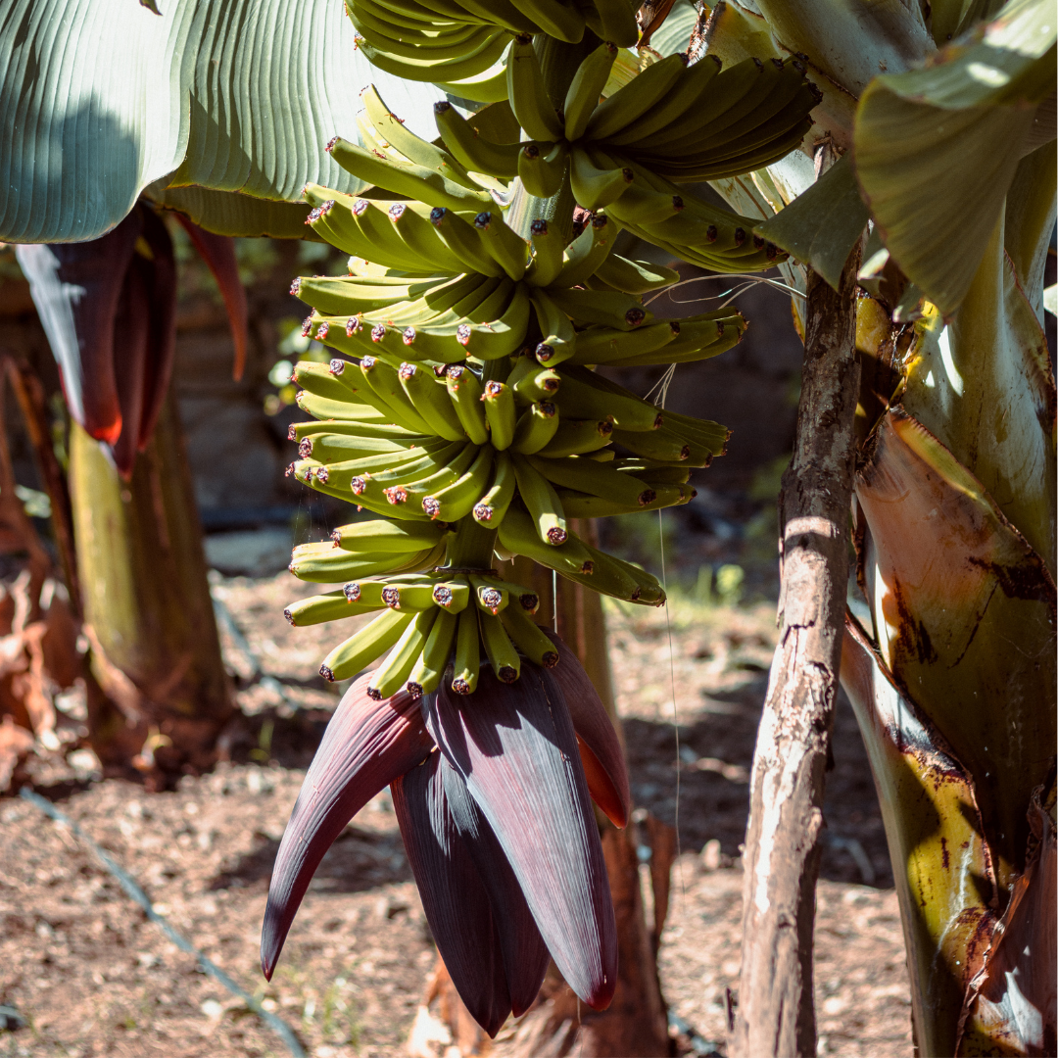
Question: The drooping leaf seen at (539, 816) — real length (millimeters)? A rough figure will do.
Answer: 276 mm

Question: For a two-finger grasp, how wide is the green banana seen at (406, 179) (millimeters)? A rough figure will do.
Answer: 27 mm

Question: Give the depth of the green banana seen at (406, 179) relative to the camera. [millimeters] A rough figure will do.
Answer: 1226 mm

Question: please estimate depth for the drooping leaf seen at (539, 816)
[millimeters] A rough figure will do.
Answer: 1130 mm

